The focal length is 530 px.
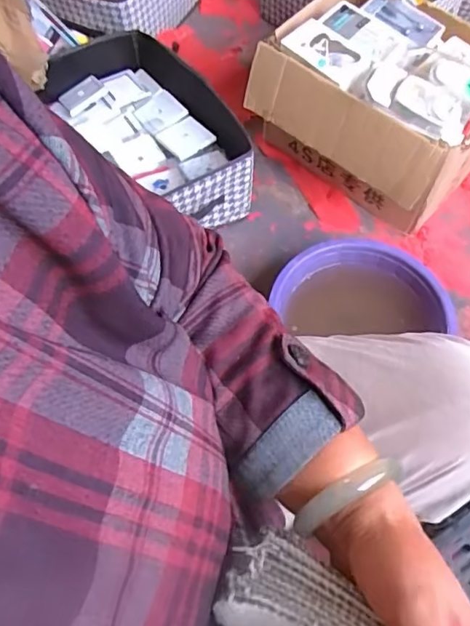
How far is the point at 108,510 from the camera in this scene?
23.2cm

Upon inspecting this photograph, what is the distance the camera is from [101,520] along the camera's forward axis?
0.228m

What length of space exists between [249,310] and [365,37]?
745mm

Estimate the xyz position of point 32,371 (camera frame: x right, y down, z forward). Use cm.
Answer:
(-7.5, 2.1, 20.7)

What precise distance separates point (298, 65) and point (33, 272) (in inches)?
30.89

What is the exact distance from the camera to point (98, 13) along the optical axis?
1162 mm

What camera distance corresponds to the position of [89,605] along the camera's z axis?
215 millimetres

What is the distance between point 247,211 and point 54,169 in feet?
2.804

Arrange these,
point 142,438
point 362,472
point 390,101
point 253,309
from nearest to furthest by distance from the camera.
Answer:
point 142,438 < point 362,472 < point 253,309 < point 390,101

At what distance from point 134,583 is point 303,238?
2.809 ft

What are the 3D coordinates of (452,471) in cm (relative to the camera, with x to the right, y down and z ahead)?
(17.0, 12.3, 41.8)

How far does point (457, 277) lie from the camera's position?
983 mm

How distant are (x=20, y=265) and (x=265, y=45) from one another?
2.657ft

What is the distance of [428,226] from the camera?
1.036 metres

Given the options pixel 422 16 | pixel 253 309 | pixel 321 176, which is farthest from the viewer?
pixel 321 176

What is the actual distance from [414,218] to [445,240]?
0.081m

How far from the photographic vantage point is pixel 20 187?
19.7cm

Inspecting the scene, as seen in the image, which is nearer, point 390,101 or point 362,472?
point 362,472

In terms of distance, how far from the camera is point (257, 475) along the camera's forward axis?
33.3 cm

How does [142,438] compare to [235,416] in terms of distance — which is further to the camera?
[235,416]

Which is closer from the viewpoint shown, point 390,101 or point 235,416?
point 235,416

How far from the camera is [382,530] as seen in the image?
0.935ft

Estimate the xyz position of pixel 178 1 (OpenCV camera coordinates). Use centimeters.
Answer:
(-14.5, -79.7, 131.8)
